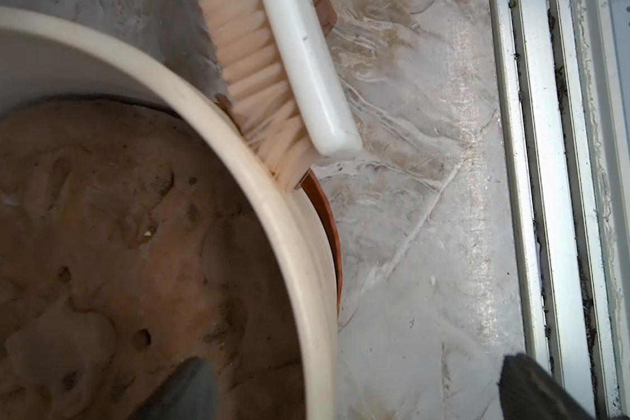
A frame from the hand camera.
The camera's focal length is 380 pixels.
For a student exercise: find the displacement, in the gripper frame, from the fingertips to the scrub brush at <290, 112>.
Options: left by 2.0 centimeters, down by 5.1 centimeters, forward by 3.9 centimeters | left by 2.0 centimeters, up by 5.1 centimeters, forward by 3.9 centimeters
left by 2.0 centimeters, up by 5.1 centimeters, forward by 3.9 centimeters
